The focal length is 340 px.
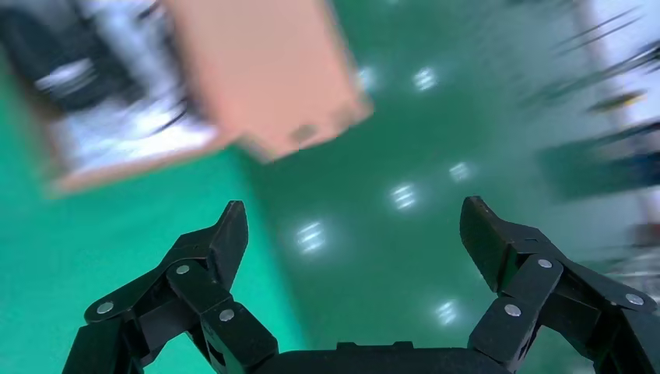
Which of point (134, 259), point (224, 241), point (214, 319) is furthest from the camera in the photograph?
point (134, 259)

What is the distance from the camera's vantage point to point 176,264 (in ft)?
0.339

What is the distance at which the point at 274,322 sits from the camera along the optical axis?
1.596 ft

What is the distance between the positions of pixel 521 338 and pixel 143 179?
42.5cm

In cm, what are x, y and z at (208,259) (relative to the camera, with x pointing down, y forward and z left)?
(2.2, 10.6, 3.9)

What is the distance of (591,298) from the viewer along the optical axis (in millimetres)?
90

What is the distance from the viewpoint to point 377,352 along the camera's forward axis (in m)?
0.069

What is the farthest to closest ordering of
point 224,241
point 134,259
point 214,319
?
1. point 134,259
2. point 224,241
3. point 214,319

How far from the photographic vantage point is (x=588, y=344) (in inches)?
3.65

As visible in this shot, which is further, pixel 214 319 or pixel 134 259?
pixel 134 259

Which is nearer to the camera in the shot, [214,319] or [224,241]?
[214,319]

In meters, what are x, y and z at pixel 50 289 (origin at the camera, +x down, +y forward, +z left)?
(0.094, 0.321, 0.270)

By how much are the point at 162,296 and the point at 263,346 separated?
42 millimetres

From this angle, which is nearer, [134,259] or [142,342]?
[142,342]

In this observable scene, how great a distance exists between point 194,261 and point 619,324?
4.49 inches

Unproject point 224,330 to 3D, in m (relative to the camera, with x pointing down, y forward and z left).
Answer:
(0.032, 0.077, 0.024)

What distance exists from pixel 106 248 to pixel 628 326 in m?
0.421

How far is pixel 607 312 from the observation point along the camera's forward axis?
0.085m

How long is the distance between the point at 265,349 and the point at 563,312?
0.273ft

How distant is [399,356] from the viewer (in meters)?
0.067

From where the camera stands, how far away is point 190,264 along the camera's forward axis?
0.103m

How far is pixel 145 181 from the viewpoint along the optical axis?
0.401 m

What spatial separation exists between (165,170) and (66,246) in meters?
0.130
